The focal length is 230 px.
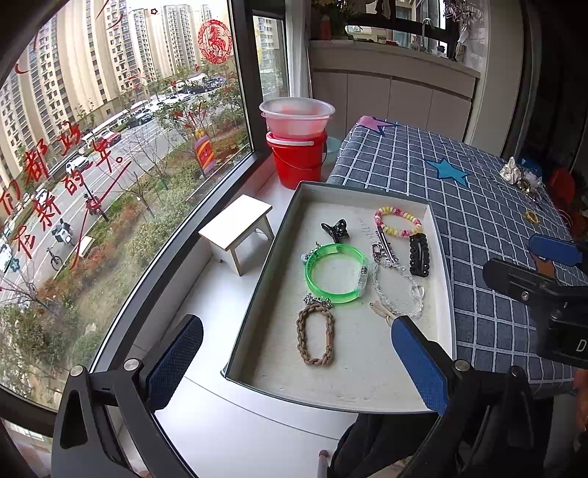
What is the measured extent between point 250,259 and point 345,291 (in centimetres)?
81.0

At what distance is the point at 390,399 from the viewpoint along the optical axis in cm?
17.2

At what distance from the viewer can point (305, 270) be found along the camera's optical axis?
0.276 meters

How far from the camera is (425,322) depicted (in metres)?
0.220

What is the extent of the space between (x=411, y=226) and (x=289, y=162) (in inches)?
38.09

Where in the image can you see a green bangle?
[336,274]

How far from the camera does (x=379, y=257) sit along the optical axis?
27.8cm

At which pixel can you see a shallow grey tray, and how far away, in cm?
(294, 210), 32.1 cm

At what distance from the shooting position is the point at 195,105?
74.8 cm

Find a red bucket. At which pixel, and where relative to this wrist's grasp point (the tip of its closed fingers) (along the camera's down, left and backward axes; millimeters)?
(297,158), offset (-522, -6, -992)

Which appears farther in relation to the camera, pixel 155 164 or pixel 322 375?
pixel 155 164

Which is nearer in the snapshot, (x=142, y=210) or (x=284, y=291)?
(x=284, y=291)

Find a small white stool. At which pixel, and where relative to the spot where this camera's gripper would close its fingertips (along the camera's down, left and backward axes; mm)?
(237, 228), offset (-125, 234, -740)

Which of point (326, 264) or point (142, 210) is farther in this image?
point (142, 210)

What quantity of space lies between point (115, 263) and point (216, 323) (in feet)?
1.500

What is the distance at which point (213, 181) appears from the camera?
3.429 ft

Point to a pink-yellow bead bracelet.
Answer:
(397, 221)

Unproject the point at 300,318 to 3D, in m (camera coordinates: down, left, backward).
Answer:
(0.070, -0.004, -0.230)

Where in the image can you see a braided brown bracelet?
[316, 340]

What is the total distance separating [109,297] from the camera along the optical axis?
1.951ft

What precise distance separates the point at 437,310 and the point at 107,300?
92.1 centimetres

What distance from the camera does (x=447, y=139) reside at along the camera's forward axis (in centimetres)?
57.3

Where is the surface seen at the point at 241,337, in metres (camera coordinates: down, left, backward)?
(0.079, 0.051, -0.195)
